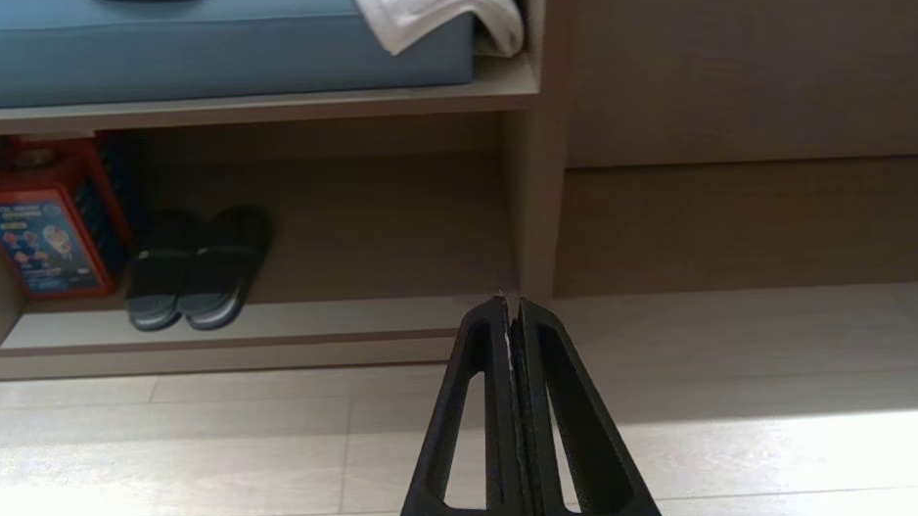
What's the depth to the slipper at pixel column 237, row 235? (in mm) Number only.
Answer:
1061
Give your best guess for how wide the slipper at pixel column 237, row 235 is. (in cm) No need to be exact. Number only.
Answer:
10
